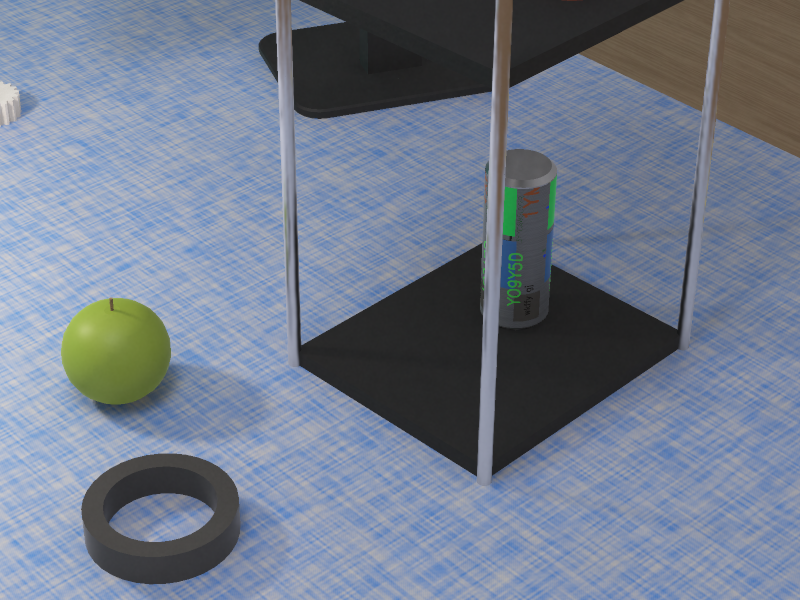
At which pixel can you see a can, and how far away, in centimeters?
[524,239], 135.7 centimeters

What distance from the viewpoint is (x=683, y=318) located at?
4.573 ft

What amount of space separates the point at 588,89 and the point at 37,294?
585 millimetres

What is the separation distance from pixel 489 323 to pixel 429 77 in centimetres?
59.9

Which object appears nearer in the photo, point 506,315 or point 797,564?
point 797,564

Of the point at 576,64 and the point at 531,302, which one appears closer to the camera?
the point at 531,302

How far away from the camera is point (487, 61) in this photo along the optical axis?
43.80 inches

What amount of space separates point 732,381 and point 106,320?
0.47 m

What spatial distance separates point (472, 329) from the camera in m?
1.41

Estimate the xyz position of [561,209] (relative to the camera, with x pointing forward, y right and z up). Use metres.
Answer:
(1.577, 0.139, 0.078)

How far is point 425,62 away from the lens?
5.830 feet

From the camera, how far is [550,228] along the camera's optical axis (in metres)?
1.37

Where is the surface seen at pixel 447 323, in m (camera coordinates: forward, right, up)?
(1.415, 0.037, -0.018)

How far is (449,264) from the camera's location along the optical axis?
148.3 centimetres

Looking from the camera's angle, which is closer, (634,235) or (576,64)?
(634,235)

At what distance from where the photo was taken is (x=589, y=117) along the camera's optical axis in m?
1.71

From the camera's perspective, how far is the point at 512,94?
1.75 metres

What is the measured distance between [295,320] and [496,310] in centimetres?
22.2
